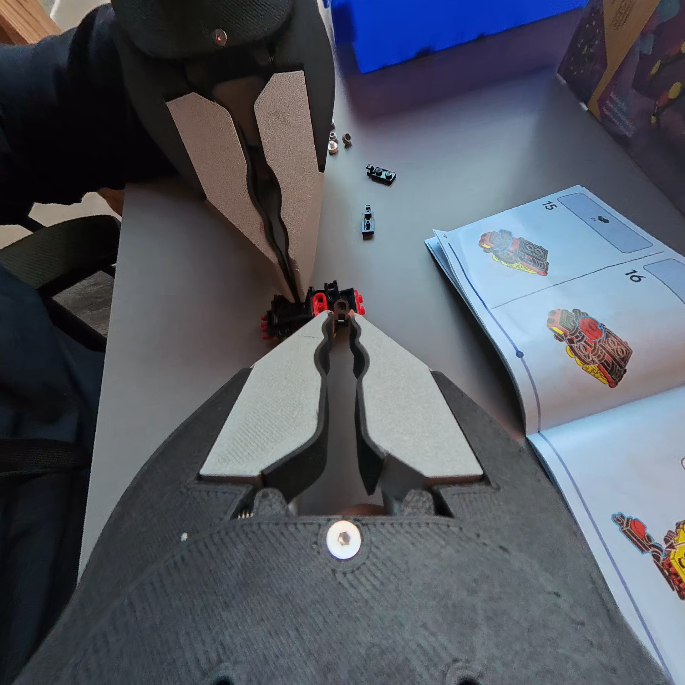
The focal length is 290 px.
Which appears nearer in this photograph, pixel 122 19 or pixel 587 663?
pixel 587 663

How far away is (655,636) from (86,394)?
355 mm

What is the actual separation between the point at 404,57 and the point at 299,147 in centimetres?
20.4

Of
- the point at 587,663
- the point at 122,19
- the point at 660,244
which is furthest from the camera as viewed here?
the point at 660,244

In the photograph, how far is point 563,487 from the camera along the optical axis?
0.421 ft

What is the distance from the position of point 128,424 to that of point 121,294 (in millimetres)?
102

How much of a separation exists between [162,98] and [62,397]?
0.215m

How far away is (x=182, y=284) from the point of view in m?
0.213

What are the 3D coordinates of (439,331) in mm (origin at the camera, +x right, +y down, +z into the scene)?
(57, -7, 169)

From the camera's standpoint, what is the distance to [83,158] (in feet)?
0.770

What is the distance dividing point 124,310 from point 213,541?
0.225m

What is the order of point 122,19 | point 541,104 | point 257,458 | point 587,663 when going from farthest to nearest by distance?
1. point 541,104
2. point 122,19
3. point 257,458
4. point 587,663

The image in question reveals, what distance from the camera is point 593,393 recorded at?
134 mm

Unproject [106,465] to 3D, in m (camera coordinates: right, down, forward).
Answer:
(-0.145, 0.075, 0.176)

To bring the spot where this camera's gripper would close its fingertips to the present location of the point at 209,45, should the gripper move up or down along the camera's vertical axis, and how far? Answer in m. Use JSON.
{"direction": "up", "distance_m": 0.109}

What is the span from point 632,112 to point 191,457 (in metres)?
0.289

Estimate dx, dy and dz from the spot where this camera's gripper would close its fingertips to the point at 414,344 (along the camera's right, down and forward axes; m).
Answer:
(0.043, 0.015, 0.016)

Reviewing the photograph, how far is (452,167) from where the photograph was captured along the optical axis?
0.676 feet

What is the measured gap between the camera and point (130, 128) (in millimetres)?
220

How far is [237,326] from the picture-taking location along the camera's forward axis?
0.193 m

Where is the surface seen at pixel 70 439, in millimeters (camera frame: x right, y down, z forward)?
(-195, 70, 207)

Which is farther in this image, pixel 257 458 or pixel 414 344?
pixel 414 344

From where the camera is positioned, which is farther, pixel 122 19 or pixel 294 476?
pixel 122 19

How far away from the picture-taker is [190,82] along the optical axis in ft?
0.420

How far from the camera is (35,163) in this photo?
0.231 m

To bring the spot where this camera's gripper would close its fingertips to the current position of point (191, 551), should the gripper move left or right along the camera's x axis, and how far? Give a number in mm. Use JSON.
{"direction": "left", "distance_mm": 25}

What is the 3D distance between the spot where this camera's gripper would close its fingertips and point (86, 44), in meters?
0.252
